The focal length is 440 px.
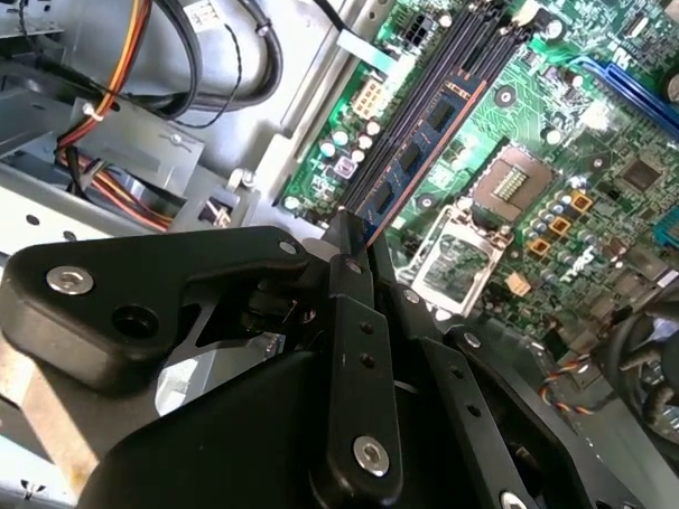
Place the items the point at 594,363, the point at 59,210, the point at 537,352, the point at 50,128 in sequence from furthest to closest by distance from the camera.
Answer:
the point at 537,352
the point at 594,363
the point at 50,128
the point at 59,210

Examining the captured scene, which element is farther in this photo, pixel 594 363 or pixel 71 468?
pixel 594 363

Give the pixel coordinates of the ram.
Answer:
(416, 156)

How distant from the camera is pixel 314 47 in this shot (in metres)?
0.25

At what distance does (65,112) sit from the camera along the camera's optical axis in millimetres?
221

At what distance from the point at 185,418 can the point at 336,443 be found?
2.2 centimetres

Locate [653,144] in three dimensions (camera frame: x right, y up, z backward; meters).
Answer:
(0.190, 0.066, -0.266)

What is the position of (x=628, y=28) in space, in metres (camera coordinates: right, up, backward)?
(0.153, 0.120, -0.233)

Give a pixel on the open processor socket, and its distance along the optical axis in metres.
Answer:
(515, 178), 0.274 metres

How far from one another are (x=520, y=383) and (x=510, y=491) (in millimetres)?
43

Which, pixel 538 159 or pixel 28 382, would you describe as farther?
pixel 538 159

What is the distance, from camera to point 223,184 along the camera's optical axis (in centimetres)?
27.0

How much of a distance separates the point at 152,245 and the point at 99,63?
0.712 feet

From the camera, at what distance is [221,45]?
244mm

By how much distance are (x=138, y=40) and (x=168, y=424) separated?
182 millimetres

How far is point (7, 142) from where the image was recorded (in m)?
0.21

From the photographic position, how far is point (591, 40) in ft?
0.77

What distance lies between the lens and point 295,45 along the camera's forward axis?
0.811ft

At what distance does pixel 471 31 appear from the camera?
0.23m
